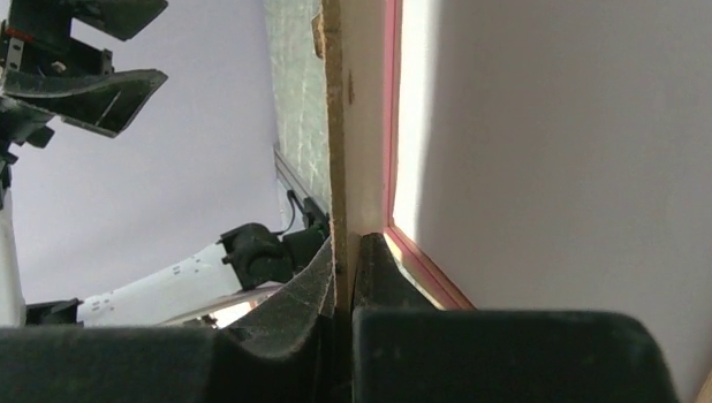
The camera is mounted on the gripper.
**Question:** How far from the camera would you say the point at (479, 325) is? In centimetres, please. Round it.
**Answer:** 3

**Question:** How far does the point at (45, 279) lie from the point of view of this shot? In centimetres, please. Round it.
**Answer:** 91

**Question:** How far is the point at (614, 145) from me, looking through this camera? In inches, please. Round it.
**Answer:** 10

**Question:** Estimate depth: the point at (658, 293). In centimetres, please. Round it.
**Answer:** 24

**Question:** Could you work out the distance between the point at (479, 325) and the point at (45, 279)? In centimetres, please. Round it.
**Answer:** 105

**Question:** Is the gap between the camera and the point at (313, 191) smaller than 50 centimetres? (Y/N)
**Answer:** N

